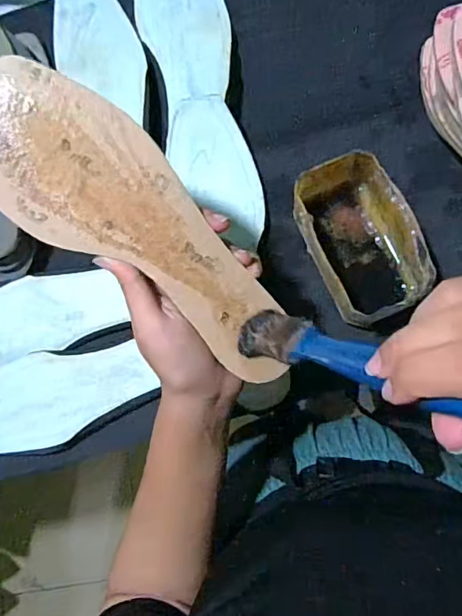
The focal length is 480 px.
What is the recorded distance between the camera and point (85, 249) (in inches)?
10.80

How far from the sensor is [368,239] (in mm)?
420

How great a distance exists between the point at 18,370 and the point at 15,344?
0.03m

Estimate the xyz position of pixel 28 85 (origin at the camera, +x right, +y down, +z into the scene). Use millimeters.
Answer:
(-106, -117, 254)

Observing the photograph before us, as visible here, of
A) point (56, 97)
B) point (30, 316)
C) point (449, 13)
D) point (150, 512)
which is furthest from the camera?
point (30, 316)

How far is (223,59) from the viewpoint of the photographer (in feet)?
1.54

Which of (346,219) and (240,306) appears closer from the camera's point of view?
(240,306)

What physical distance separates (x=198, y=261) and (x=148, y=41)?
30.9cm

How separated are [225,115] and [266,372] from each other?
0.889 feet

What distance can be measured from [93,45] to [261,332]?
376mm

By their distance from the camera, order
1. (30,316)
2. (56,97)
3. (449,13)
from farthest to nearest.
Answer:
(30,316) → (449,13) → (56,97)

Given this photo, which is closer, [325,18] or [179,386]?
[179,386]

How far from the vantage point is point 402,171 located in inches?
16.89

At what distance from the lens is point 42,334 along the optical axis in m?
0.45

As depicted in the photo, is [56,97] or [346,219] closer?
[56,97]

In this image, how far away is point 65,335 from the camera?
44.4 cm

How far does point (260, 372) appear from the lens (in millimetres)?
301

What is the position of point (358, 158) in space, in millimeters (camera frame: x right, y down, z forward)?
(102, -120, 388)

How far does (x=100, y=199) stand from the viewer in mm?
270

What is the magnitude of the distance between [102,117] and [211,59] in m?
0.25

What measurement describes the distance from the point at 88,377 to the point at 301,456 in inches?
7.96

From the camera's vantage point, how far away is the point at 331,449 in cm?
42.2

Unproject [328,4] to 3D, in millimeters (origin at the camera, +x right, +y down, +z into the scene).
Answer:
(97, -304, 484)
